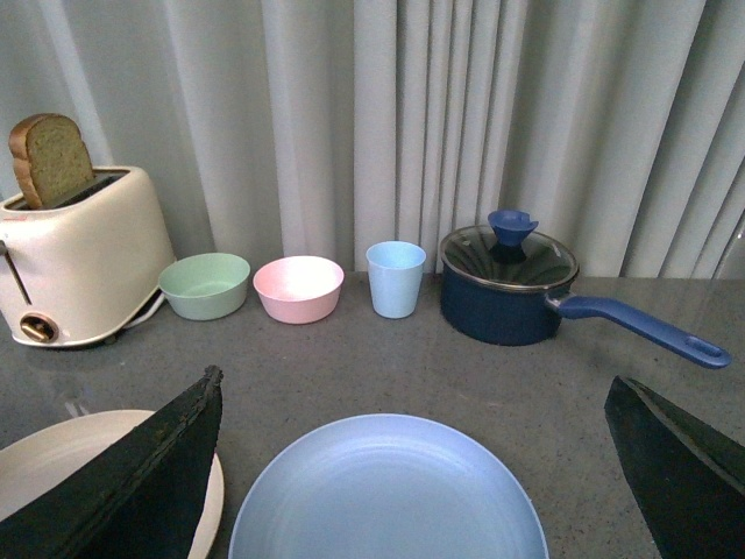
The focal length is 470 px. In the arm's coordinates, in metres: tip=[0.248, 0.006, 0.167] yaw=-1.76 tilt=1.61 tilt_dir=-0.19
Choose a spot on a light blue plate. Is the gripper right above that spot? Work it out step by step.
Light blue plate: pixel (389, 490)
Going straight down, the gripper lands: below the image
Offset right in the image ≈ -0.001 m
Offset up in the image ≈ 0.183 m
Image right, in the arm's axes = (cos(yaw), sin(yaw)) = (cos(-1.76), sin(-1.76)) = (-0.188, -0.982)
Image up, in the arm's axes = (-sin(yaw), cos(yaw)) = (0.982, -0.188)
Move = offset right × image right + offset up × image up = -0.001 × (-0.188, -0.982) + 0.183 × (0.982, -0.188) = (0.180, -0.033) m
Target = tip + move = (0.248, 0.006) + (0.180, -0.033) = (0.428, -0.027) m
Distance to move = √(0.180² + (-0.033)²) = 0.183 m
Lined up (within 0.02 m)? 0.183 ≥ 0.02, so no
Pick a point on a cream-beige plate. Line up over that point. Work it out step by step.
Cream-beige plate: pixel (69, 459)
Going straight down, the gripper lands: below the image
Offset right in the image ≈ -0.279 m
Offset up in the image ≈ 0.204 m
Image right, in the arm's axes = (cos(yaw), sin(yaw)) = (cos(-1.76), sin(-1.76)) = (-0.188, -0.982)
Image up, in the arm's axes = (-sin(yaw), cos(yaw)) = (0.982, -0.188)
Move = offset right × image right + offset up × image up = -0.279 × (-0.188, -0.982) + 0.204 × (0.982, -0.188) = (0.253, 0.236) m
Target = tip + move = (0.248, 0.006) + (0.253, 0.236) = (0.501, 0.242) m
Distance to move = √(0.253² + 0.236²) = 0.346 m
Lined up to begin with (within 0.02 m)? 0.346 ≥ 0.02, so no
